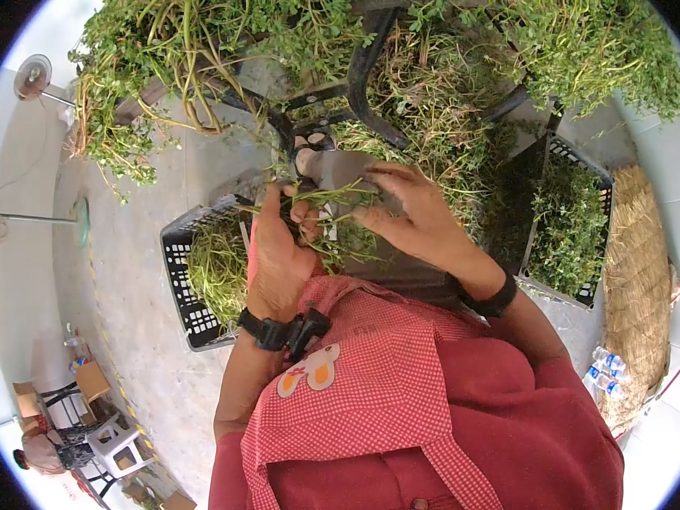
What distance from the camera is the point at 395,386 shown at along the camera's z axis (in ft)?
0.611

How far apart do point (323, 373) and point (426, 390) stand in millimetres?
89

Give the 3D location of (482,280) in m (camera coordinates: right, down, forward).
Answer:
(0.144, 0.025, 0.237)

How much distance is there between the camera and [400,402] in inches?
6.79

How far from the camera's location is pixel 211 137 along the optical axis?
1.057m

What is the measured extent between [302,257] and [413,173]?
6.07 inches

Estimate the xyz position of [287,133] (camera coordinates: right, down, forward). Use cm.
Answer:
(-14.1, -32.5, 63.9)

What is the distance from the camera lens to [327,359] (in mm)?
232

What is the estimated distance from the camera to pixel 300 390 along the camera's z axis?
0.658 ft

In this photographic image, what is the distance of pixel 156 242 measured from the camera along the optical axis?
3.720ft

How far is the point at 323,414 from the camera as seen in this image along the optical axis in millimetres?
176

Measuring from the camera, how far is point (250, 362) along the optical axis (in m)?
0.259

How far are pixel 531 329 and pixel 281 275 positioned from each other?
28.6cm

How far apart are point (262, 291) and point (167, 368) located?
1.330m

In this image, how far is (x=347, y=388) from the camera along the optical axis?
0.190 m

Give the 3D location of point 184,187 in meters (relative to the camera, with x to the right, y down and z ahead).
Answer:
(-0.777, -0.340, 1.110)
